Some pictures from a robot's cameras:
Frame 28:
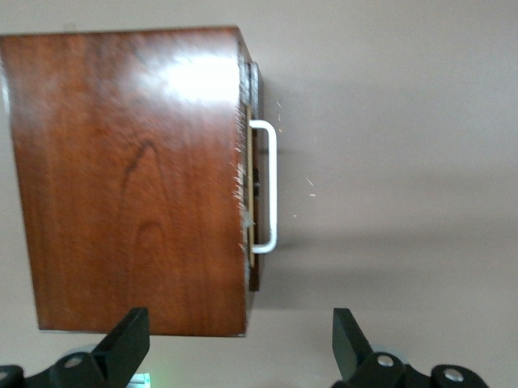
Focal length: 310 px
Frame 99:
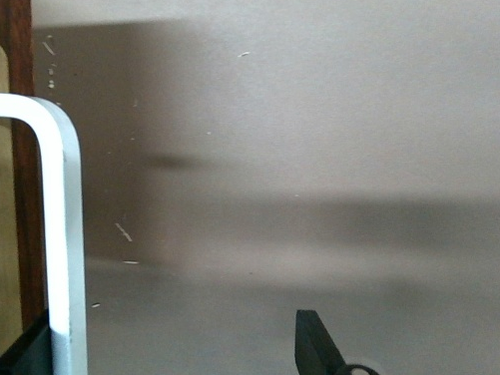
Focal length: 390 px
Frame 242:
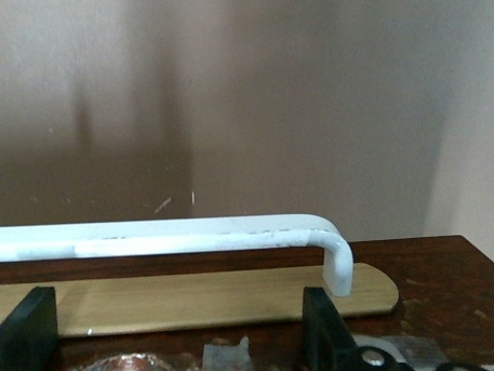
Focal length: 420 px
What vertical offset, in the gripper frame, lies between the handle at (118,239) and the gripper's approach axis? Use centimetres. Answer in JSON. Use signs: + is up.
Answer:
{"up_cm": 2.9}
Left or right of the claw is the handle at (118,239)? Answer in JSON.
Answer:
{"result": "left"}
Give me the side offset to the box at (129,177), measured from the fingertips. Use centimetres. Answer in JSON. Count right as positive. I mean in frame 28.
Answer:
{"right_cm": -13.6}
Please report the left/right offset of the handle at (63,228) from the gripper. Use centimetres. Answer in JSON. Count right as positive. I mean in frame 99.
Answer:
{"right_cm": -3.5}
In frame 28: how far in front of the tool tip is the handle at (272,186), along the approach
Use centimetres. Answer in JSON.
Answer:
{"result_cm": 23.1}
